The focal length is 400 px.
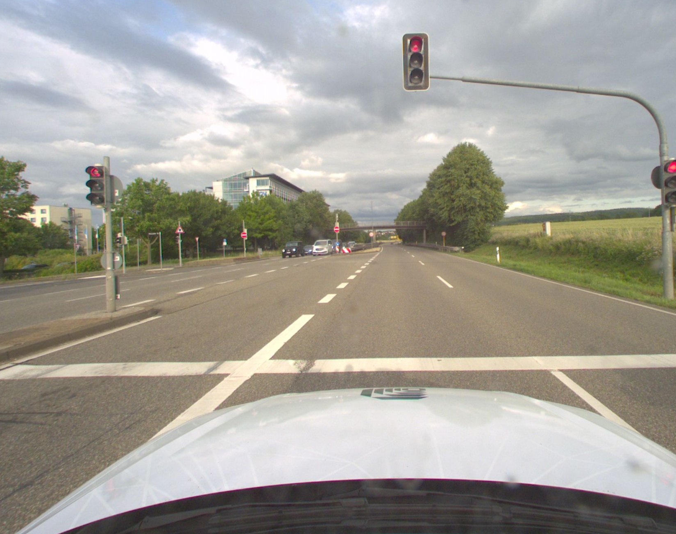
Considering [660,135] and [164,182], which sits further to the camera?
[164,182]

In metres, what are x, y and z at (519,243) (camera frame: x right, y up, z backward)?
(15.00, 1.84, -30.93)

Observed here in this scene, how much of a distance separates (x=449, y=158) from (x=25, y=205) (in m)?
48.0

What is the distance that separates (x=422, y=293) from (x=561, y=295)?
3.72m

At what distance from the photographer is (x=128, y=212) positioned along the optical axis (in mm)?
50408

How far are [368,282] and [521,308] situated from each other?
6.85 meters

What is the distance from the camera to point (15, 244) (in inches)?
1790

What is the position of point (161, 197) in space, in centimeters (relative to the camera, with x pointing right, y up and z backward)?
(-2086, 836, -5066)

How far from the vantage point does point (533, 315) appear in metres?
7.45

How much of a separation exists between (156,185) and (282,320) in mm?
53280

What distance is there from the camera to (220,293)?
1309 centimetres

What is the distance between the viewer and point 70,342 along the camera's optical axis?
704cm

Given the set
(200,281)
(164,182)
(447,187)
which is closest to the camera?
(200,281)

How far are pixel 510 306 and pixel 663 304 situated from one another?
335cm

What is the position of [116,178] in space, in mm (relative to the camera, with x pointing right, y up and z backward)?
(-4651, 1891, -9062)

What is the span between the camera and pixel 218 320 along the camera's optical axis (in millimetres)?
8395

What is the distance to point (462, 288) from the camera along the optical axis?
11874mm

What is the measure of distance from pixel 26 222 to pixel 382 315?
53724mm

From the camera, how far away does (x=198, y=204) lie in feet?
199

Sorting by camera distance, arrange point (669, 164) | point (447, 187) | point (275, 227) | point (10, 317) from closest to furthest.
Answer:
point (669, 164)
point (10, 317)
point (447, 187)
point (275, 227)

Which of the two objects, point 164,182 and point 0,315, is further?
point 164,182

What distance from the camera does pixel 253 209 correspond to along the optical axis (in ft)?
262

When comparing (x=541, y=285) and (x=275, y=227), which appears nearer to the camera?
(x=541, y=285)
